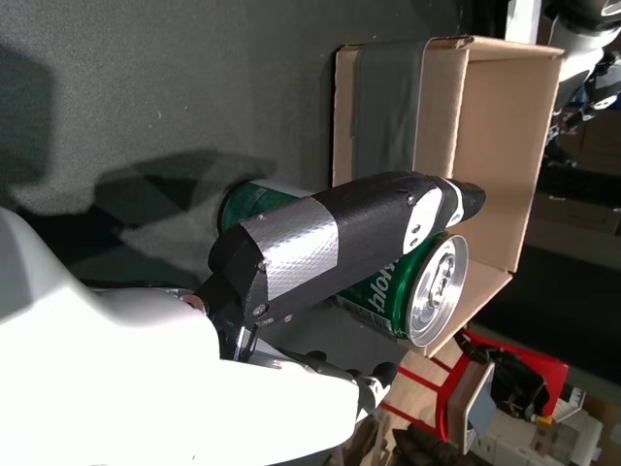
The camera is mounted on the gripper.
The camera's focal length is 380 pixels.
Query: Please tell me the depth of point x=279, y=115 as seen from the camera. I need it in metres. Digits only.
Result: 0.24
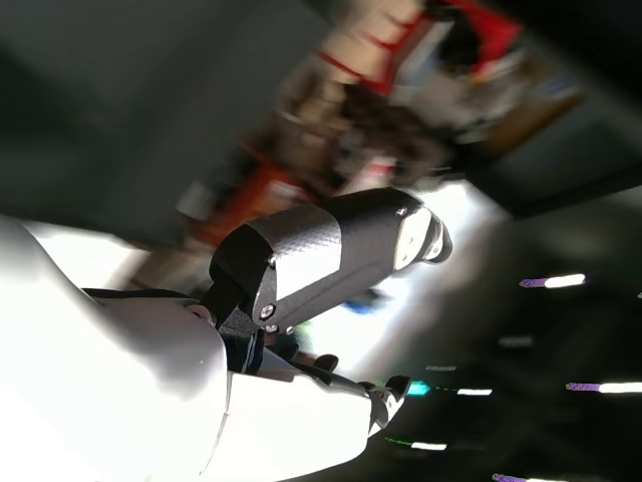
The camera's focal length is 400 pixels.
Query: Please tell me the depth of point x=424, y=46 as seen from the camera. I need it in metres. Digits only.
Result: 1.73
